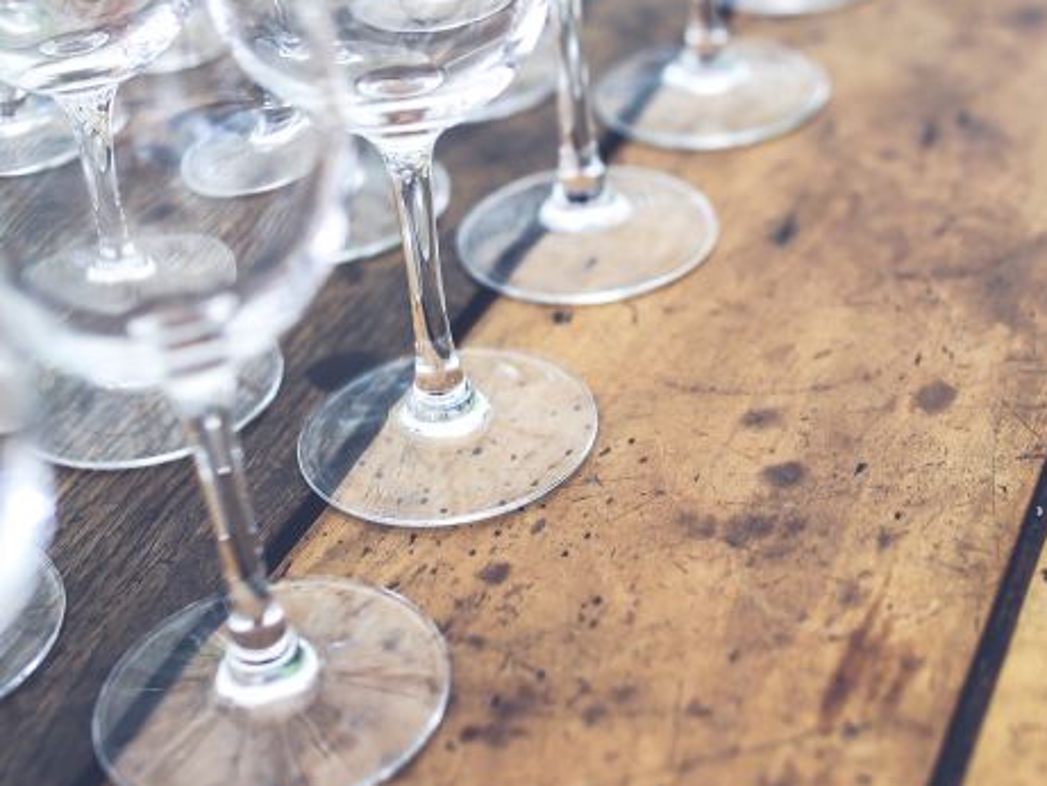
How far away from the viewer does the glass stem seen at 239,559 sit?
(A) 0.37 m
(B) 0.22 m
(C) 0.61 m
(D) 1.01 m
(C)
